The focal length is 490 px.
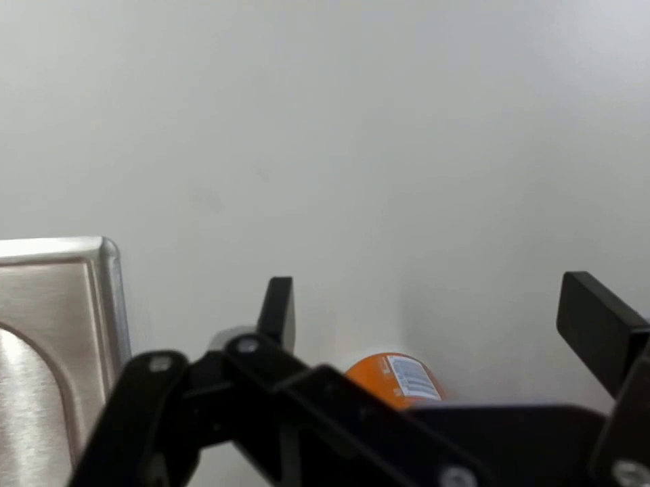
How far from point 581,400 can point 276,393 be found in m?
0.233

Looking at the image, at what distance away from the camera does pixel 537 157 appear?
238 mm

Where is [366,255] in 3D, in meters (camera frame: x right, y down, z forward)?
(0.020, 0.006, 0.242)

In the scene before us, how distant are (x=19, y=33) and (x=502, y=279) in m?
0.248

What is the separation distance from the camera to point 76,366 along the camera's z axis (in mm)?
241

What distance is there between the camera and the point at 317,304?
0.245 m

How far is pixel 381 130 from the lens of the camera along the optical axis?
0.231 m

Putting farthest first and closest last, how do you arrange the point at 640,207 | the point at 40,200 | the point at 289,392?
the point at 640,207 → the point at 40,200 → the point at 289,392

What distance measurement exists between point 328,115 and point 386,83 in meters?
0.030

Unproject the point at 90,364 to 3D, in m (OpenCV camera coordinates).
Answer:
(-0.113, 0.058, 0.241)

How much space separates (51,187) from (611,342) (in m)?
0.228

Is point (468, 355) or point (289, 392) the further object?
point (468, 355)

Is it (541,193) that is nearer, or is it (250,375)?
(250,375)

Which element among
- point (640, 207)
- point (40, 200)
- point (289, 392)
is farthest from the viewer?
point (640, 207)

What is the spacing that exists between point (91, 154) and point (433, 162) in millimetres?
158

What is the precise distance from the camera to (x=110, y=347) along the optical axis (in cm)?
24.0

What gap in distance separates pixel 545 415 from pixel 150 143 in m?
0.196

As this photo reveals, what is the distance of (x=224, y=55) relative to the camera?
0.220 meters

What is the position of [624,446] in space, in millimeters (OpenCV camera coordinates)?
(45, 30, 74)

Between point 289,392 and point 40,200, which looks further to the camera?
point 40,200

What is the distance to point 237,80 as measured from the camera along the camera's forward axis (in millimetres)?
222

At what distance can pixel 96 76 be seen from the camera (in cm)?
21.8

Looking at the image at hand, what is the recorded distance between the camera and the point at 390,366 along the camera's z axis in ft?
0.782
